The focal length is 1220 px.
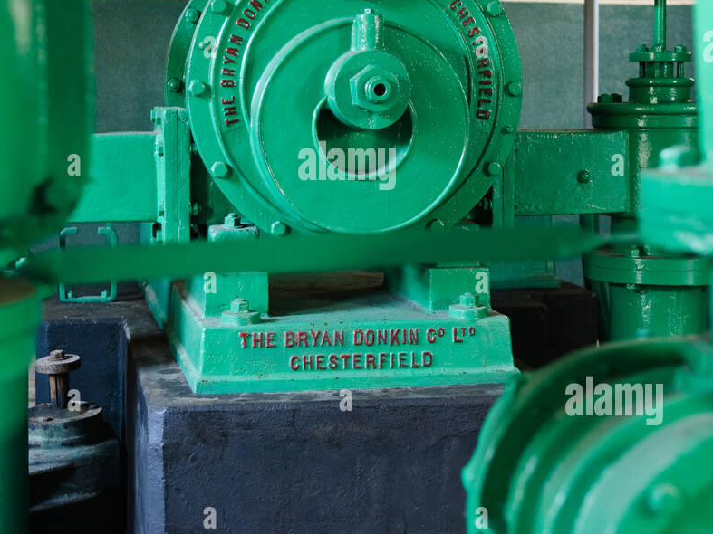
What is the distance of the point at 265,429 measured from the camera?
2.25 meters

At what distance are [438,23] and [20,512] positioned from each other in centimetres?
126

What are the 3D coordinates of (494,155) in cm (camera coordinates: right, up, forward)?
(28, 23, 247)

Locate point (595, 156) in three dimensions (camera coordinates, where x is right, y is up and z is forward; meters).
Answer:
(0.53, 0.25, 2.69)

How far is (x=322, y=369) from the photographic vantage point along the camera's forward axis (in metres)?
2.37

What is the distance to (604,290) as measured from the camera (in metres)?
3.04

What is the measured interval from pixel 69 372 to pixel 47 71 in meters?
2.16

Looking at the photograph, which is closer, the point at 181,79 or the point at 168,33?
the point at 181,79

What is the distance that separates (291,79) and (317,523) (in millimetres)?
827

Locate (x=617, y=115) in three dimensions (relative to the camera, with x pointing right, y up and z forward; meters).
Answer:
(0.61, 0.35, 2.83)

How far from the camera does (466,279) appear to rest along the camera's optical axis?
247cm

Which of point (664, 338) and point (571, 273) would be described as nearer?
point (664, 338)

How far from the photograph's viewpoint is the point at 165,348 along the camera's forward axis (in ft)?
8.94

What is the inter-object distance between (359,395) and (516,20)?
2.77m

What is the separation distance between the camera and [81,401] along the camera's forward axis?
303 cm

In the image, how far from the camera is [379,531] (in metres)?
2.30

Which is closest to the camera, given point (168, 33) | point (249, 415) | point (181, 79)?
point (249, 415)

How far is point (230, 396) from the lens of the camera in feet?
7.50

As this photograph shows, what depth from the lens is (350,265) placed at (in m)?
0.86

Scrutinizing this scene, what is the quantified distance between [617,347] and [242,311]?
140 cm

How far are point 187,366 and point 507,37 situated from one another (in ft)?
3.01

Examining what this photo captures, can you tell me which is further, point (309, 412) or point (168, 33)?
point (168, 33)

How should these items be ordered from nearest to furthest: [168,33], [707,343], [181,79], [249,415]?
1. [707,343]
2. [249,415]
3. [181,79]
4. [168,33]
